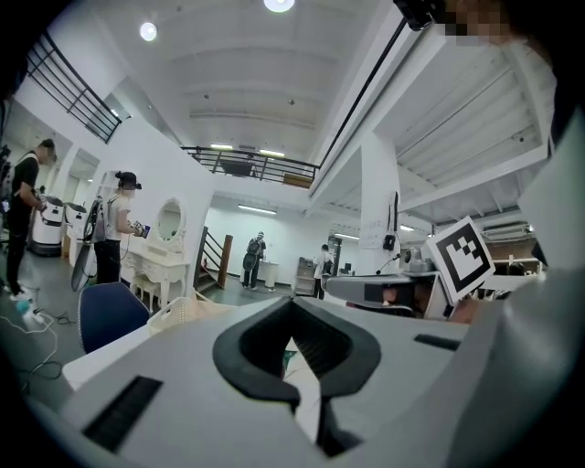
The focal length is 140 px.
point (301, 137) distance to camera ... 5.30 m
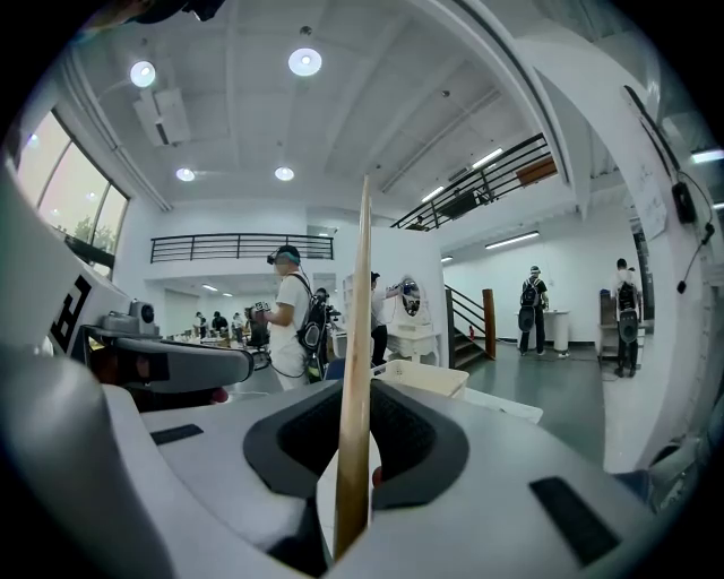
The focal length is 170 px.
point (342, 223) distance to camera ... 6.23 m
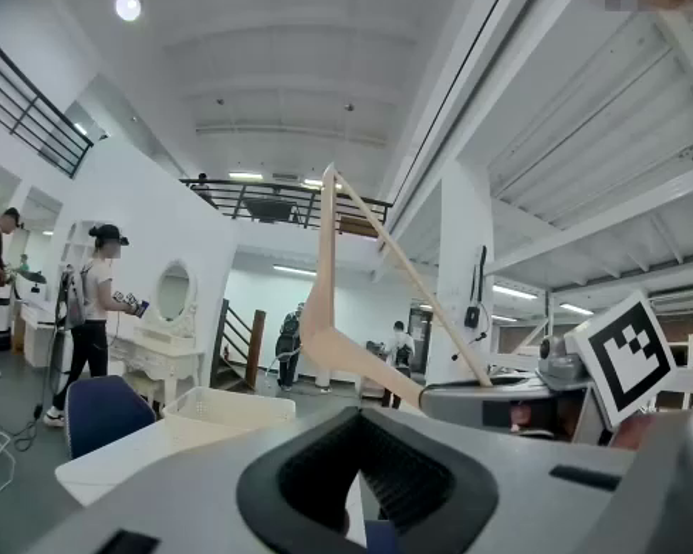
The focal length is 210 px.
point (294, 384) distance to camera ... 3.86 m
